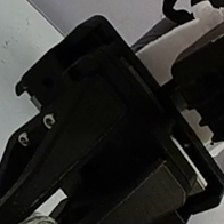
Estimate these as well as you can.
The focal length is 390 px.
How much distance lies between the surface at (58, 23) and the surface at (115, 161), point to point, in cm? Roughly 65.7 cm in a straight line.
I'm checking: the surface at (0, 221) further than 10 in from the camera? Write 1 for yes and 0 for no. 0
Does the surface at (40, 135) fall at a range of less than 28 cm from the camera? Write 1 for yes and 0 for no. 1
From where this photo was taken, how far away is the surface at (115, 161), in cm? Approximately 16.3 cm.
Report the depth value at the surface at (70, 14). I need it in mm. It's about 768 mm away.
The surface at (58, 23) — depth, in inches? About 30.6 in.
